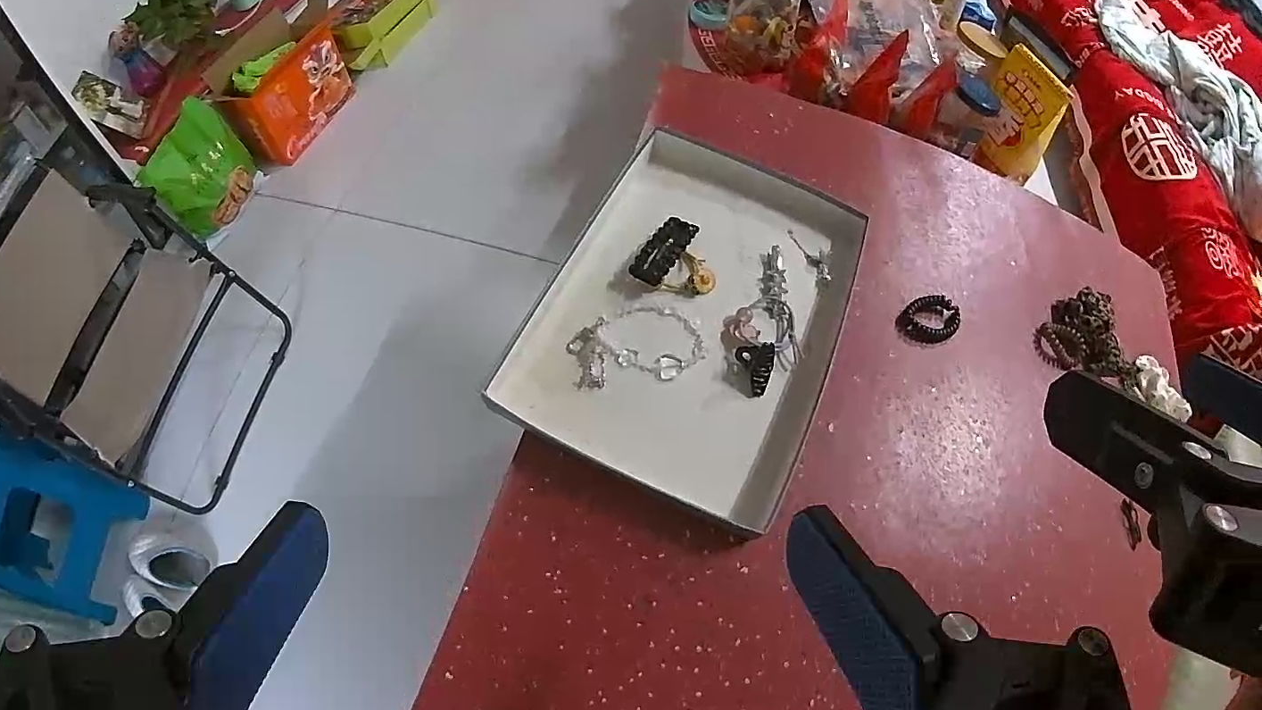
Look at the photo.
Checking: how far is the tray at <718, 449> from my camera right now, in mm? 367 millimetres
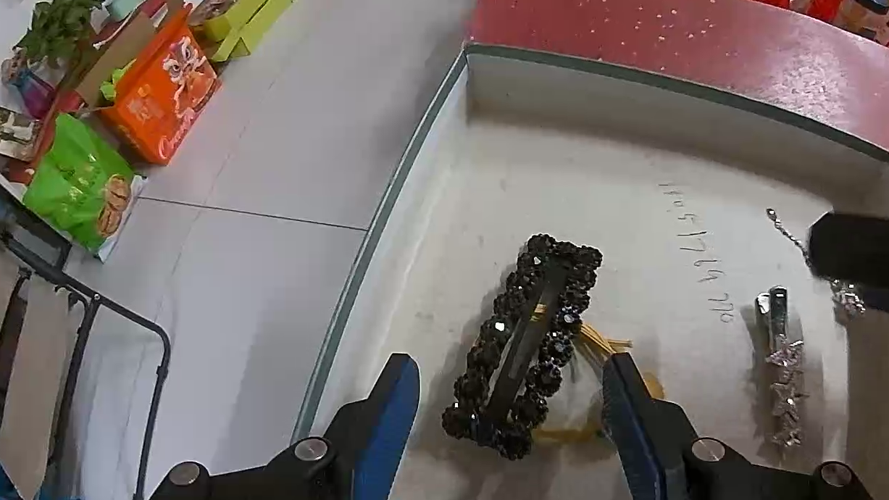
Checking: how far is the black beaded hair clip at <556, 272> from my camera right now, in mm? 152 millimetres
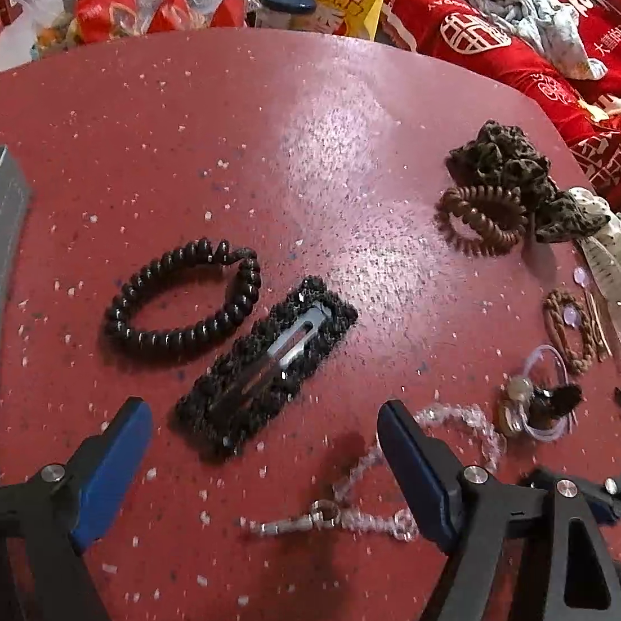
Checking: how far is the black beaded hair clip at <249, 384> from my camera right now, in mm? 122 millimetres
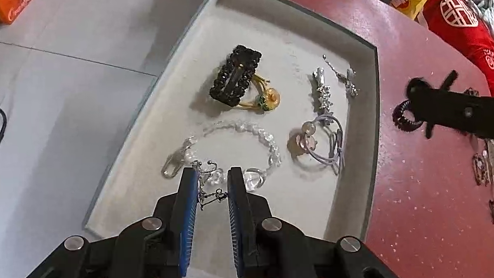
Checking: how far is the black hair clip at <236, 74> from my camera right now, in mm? 232 millimetres
